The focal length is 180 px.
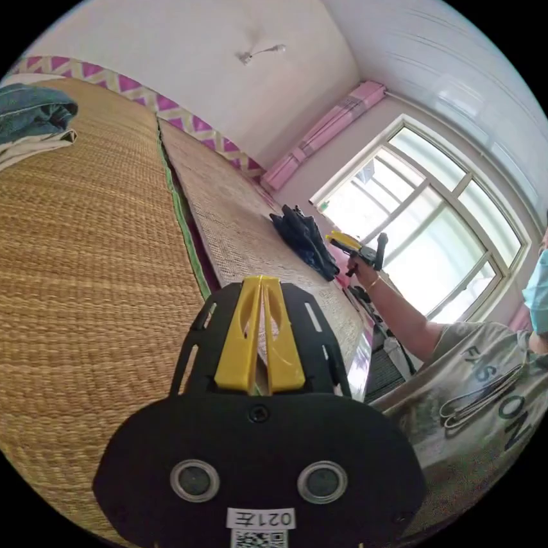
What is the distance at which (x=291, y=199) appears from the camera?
4.857 metres

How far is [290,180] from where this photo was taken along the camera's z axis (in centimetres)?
489.3

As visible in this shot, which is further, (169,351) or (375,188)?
(375,188)

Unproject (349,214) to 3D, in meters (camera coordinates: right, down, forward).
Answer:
(2.021, -1.576, 4.422)

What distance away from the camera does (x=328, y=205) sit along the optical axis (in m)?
4.653

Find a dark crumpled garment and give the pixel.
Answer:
(304, 237)

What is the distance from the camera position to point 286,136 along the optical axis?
438.7 centimetres

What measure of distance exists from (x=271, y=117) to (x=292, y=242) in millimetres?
4163

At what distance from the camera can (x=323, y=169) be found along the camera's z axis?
14.573ft

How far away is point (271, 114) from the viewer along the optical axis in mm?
3647

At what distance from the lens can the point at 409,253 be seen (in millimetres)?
3659

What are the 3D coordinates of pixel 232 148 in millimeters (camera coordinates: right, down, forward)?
(-1066, -3355, 4036)

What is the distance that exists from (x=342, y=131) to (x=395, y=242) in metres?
3.503

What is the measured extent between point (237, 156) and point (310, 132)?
2226 mm

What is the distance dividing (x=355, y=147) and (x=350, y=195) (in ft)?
4.644

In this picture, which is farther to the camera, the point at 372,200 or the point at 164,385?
the point at 372,200

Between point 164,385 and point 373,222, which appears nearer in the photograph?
point 164,385

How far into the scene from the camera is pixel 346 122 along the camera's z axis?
12.825 feet
